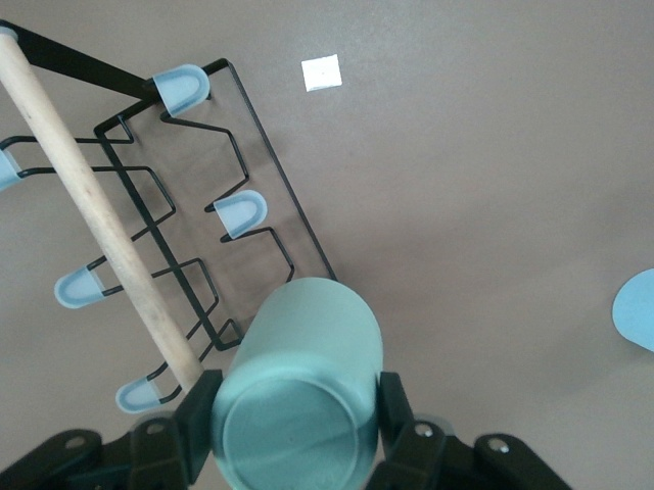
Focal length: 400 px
the cup near <296, 399> ↔ the holder near <154, 224> distance: 28.1 cm.
the spot at pixel <122, 441> ↔ the spot at pixel <597, 305> distance: 39.6 cm.
the spot at pixel <470, 450> ↔ the spot at pixel <406, 456> distance: 2.1 cm.
the spot at pixel <314, 305> ↔ the spot at pixel <532, 214> distance: 26.0 cm.
the holder near <154, 224> distance from lens: 35.5 cm.
camera range to the cup near <296, 399>: 12.5 cm.
closer: the spot at pixel <122, 441> or the spot at pixel <597, 305>: The spot at pixel <122, 441>.
